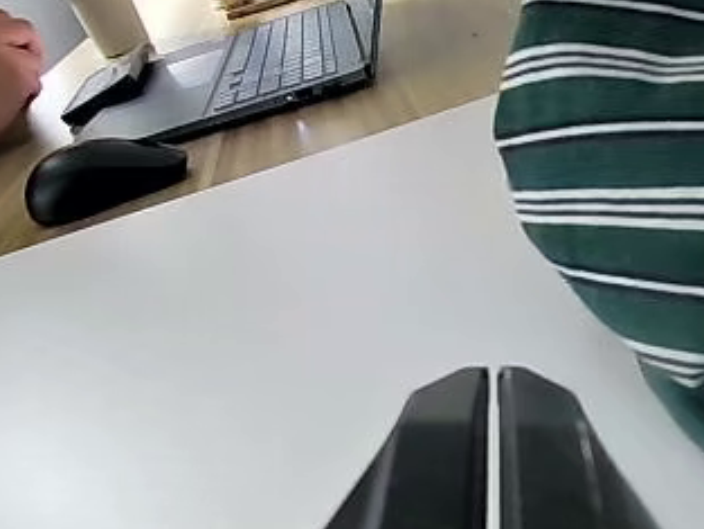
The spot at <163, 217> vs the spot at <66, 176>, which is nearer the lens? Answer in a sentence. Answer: For the spot at <163, 217> versus the spot at <66, 176>, closer to the camera is the spot at <163, 217>.
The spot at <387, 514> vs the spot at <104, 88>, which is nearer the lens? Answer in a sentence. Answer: For the spot at <387, 514> versus the spot at <104, 88>, closer to the camera is the spot at <387, 514>.
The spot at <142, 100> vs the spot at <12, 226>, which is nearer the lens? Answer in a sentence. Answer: For the spot at <142, 100> versus the spot at <12, 226>, closer to the camera is the spot at <12, 226>.
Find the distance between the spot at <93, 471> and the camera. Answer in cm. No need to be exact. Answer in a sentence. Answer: In this image, the depth of the spot at <93, 471> is roughly 23 centimetres.
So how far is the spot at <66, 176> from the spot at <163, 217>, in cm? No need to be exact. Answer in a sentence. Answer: The estimated distance from the spot at <163, 217> to the spot at <66, 176> is 10 centimetres.
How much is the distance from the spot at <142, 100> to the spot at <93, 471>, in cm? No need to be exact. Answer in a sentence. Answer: A straight line from the spot at <142, 100> to the spot at <93, 471> would be 47 centimetres long.
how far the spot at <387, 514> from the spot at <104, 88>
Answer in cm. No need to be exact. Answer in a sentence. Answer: The estimated distance from the spot at <104, 88> to the spot at <387, 514> is 67 centimetres.
